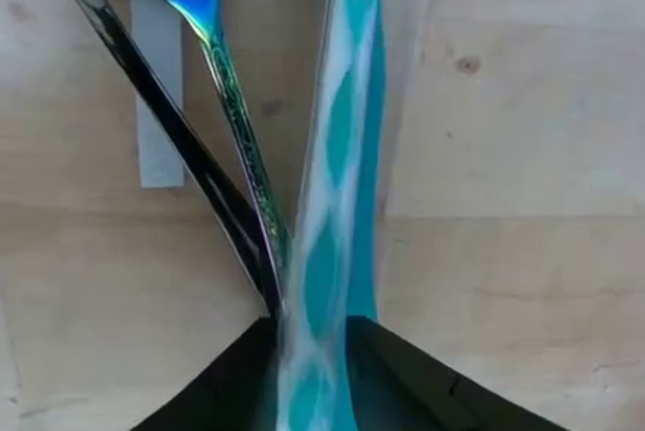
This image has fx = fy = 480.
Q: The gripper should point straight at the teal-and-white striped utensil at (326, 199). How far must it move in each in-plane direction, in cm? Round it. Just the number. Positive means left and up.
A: +0, +3
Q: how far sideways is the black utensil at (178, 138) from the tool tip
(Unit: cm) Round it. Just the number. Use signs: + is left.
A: +3
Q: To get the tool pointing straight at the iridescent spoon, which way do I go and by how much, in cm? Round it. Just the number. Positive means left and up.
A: +2, +5
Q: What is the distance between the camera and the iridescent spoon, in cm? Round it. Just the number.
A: 9
